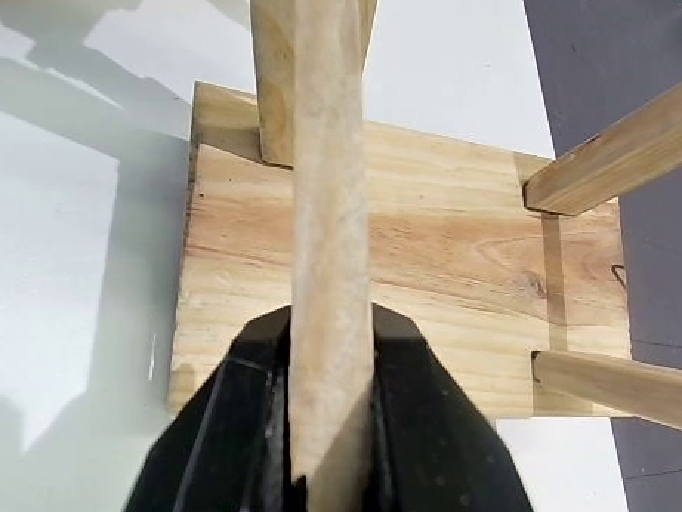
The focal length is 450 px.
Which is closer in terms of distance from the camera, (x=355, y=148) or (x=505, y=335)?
(x=355, y=148)

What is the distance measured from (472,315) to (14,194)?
0.638 ft

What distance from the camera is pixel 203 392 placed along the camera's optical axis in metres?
0.06

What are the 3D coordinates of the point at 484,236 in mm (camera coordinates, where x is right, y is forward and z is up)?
(64, 203, 9)

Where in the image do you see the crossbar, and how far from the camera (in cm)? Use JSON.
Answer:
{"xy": [330, 201], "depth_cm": 7.2}

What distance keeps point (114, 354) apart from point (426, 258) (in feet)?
0.44

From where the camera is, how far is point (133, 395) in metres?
0.18

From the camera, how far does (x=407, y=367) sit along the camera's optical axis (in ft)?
0.22

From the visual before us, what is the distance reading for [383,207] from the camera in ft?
0.62

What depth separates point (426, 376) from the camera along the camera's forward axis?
6.6cm

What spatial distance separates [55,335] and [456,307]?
0.529 feet

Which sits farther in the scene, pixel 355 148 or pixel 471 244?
pixel 471 244

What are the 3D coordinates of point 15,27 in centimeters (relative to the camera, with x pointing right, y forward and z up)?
(-14.4, 20.3, 10.1)

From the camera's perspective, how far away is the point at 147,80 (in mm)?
229

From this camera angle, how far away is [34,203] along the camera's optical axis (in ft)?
0.60

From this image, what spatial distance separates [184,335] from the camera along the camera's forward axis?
15.6cm

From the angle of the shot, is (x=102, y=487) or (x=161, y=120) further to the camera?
(x=161, y=120)

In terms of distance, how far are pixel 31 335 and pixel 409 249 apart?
0.15 m
